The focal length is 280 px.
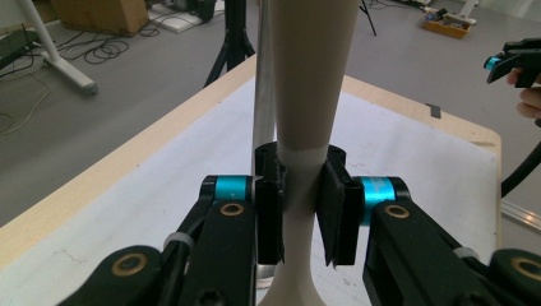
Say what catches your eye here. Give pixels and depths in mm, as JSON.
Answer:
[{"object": "pole", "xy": [260, 89], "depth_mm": 202}, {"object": "spatula handle", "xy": [304, 128], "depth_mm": 74}]

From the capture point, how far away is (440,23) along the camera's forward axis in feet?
8.32

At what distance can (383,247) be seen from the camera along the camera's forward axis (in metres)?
0.06

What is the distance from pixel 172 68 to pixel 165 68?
0.155 ft

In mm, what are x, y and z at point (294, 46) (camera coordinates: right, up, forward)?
(5, 24, 62)

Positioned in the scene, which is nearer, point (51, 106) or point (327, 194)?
point (327, 194)

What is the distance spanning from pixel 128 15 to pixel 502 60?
2216mm

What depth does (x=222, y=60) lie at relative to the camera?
1.38 metres

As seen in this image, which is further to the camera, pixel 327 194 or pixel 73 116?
pixel 73 116

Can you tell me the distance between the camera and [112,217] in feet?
1.21

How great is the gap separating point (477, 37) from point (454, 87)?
1.11 m

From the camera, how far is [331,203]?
0.08 meters

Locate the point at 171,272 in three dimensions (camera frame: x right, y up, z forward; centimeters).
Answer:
(-2.0, -2.4, 5.6)

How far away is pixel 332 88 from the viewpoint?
0.07 m

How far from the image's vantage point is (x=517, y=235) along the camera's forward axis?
1196mm

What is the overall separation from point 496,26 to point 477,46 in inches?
27.89

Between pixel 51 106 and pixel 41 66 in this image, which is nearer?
pixel 51 106

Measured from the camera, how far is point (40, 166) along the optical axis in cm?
119.6
